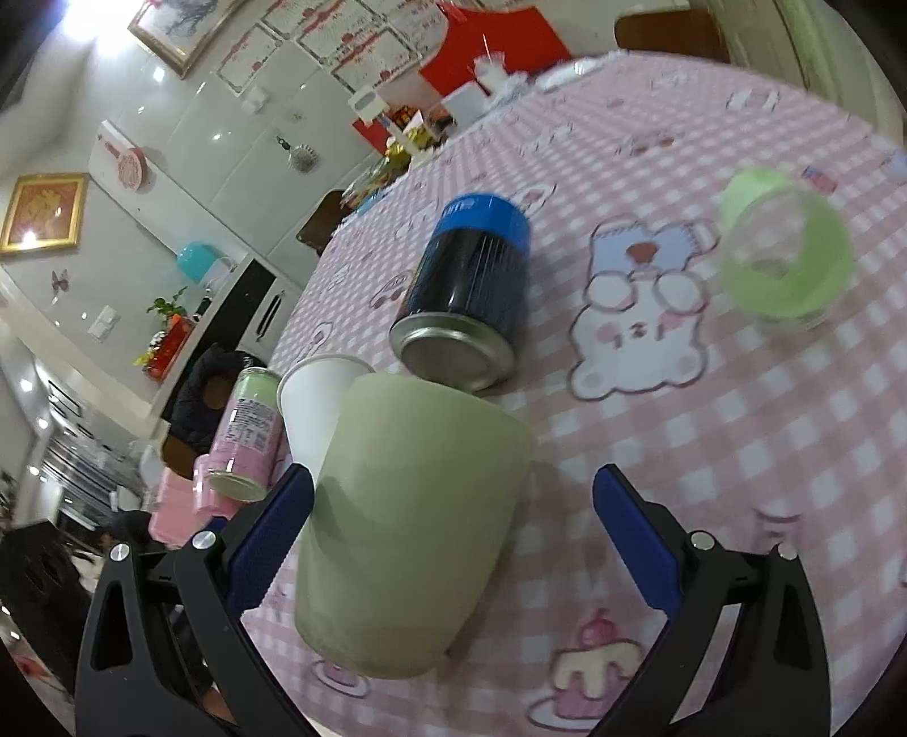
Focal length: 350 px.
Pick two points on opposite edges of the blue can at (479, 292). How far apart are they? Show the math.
Real size ≈ 5.9 cm
Opposite edges: (414, 274), (523, 305)
Size in pixels = √((523 − 414)² + (305 − 274)²) = 113 px
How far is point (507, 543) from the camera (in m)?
0.137
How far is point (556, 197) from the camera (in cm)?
26.3
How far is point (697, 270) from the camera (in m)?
0.143
